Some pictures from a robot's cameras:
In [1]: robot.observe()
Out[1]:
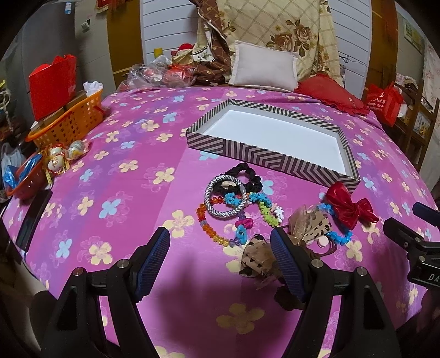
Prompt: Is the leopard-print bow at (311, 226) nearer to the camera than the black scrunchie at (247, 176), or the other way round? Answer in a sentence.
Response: Between the leopard-print bow at (311, 226) and the black scrunchie at (247, 176), the nearer to the camera turns out to be the leopard-print bow.

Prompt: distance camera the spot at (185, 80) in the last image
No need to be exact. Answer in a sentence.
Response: Seen from the camera, the spot at (185, 80) in the last image lies at a depth of 80 cm.

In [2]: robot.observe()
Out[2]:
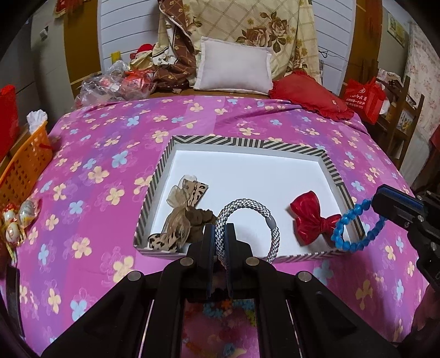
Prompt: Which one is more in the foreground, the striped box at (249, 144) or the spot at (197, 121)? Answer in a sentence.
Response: Looking at the striped box at (249, 144) and the spot at (197, 121), the camera sits closer to the striped box at (249, 144).

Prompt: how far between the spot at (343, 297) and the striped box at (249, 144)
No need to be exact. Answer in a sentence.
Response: From the spot at (343, 297) to the striped box at (249, 144) it is 32 cm.

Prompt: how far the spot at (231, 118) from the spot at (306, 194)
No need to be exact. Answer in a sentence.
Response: The direct distance between the spot at (231, 118) and the spot at (306, 194) works out to 28 cm.

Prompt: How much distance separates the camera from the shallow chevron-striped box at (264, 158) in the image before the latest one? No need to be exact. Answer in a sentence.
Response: The z-distance from the camera to the shallow chevron-striped box at (264, 158) in the image before the latest one is 27 cm.

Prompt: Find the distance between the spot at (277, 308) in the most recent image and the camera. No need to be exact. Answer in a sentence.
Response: The distance between the lens and the spot at (277, 308) in the most recent image is 5 cm.

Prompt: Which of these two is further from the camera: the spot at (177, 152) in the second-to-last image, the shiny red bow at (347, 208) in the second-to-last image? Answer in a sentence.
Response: Between the spot at (177, 152) in the second-to-last image and the shiny red bow at (347, 208) in the second-to-last image, the more distant from the lens is the spot at (177, 152) in the second-to-last image.

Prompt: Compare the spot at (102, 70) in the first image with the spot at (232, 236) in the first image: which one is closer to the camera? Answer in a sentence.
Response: Of the two, the spot at (102, 70) in the first image and the spot at (232, 236) in the first image, the one nearest the camera is the spot at (232, 236) in the first image.

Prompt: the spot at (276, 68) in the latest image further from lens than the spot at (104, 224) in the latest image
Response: Yes

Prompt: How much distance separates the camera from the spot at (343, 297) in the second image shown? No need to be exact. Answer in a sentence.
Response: The spot at (343, 297) in the second image shown sits 15 cm from the camera.

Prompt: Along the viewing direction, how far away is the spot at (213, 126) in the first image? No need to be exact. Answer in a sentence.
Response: Relative to the camera, the spot at (213, 126) in the first image sits at a depth of 39 cm.

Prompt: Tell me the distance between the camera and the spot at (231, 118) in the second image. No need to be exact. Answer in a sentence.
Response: In camera coordinates, the spot at (231, 118) in the second image has a depth of 42 cm.

